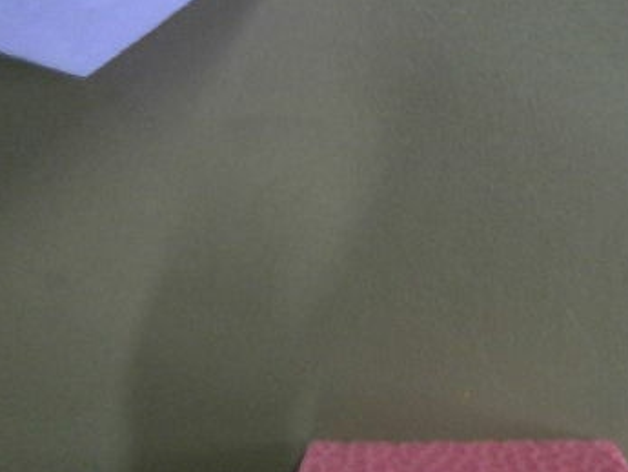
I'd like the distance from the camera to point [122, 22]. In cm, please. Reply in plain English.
Roughly 15.5 centimetres from the viewpoint.
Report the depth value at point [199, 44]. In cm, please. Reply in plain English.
The depth is 16.8 centimetres.
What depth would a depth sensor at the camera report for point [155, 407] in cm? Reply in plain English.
Somewhere near 17.4 centimetres.
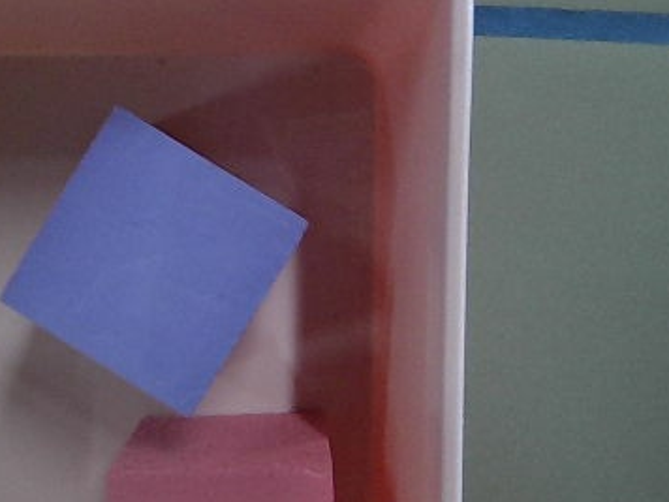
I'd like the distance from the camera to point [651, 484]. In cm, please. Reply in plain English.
Roughly 30.1 centimetres from the viewpoint.
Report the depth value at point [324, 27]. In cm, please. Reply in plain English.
The depth is 25.4 centimetres.
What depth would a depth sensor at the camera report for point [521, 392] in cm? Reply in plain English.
Somewhere near 29.7 centimetres.
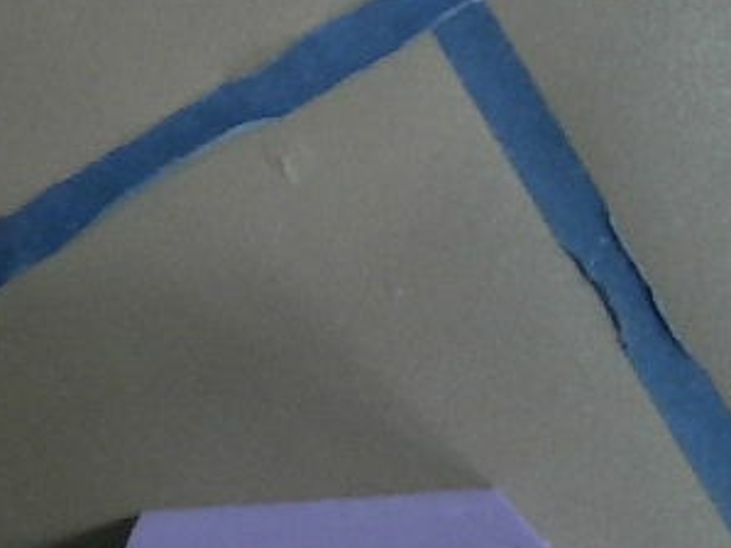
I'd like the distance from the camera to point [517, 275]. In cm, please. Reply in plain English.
Roughly 19.0 centimetres from the viewpoint.
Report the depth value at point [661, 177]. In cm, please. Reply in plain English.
The depth is 19.1 centimetres.
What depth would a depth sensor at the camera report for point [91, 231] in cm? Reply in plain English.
Somewhere near 18.3 centimetres.
